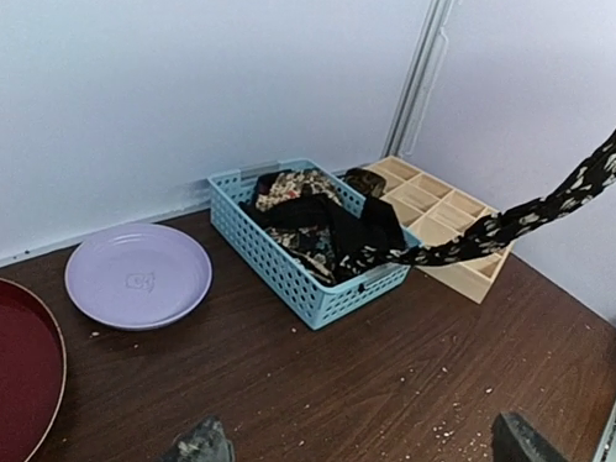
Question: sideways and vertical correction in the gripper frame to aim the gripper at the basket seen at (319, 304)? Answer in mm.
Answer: left by 53, down by 209

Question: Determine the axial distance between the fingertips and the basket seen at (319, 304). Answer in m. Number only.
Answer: 0.34

